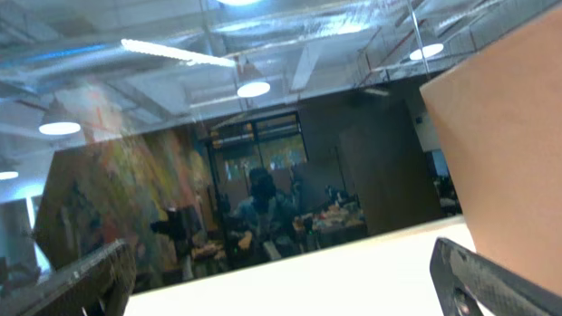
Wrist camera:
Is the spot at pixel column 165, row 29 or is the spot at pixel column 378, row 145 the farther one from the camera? the spot at pixel column 165, row 29
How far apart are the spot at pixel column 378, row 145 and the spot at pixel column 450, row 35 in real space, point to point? 2.73 m
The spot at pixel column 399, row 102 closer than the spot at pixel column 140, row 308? no
